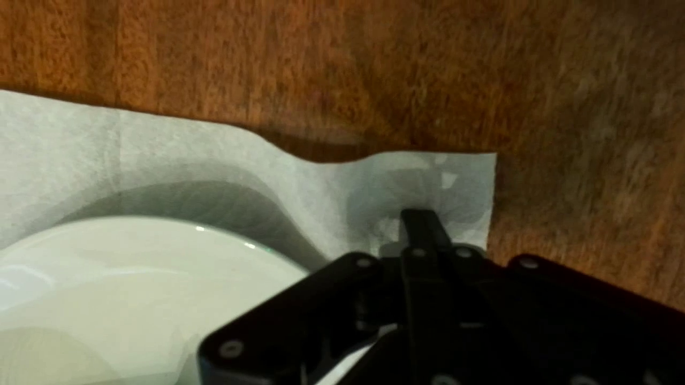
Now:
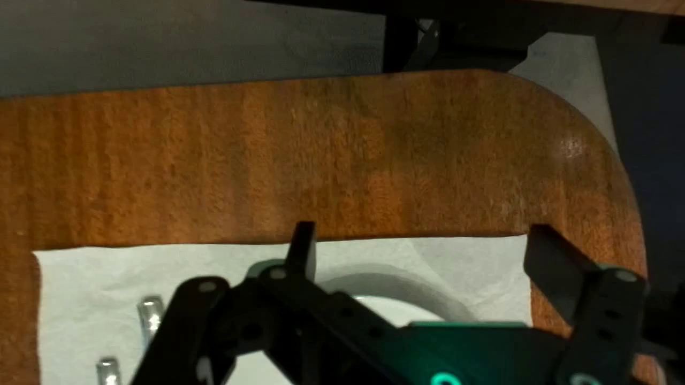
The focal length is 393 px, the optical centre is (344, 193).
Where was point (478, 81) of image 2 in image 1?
out of view
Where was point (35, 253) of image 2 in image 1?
out of view
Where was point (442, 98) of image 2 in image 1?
out of view
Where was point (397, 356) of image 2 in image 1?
on the gripper
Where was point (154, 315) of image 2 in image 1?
out of view
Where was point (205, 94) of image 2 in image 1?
out of view
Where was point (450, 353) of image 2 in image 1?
on the gripper
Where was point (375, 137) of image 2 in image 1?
out of view
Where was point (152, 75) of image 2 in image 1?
out of view
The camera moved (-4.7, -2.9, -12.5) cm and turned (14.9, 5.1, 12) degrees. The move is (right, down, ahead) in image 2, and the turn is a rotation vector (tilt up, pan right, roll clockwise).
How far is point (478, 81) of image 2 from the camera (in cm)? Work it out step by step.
Same point in image 1: out of view, so can't triangulate
Estimated depth ≈ 29.6 cm
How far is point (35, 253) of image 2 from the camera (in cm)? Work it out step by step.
Same point in image 1: out of view, so can't triangulate
Estimated depth ≈ 27.2 cm
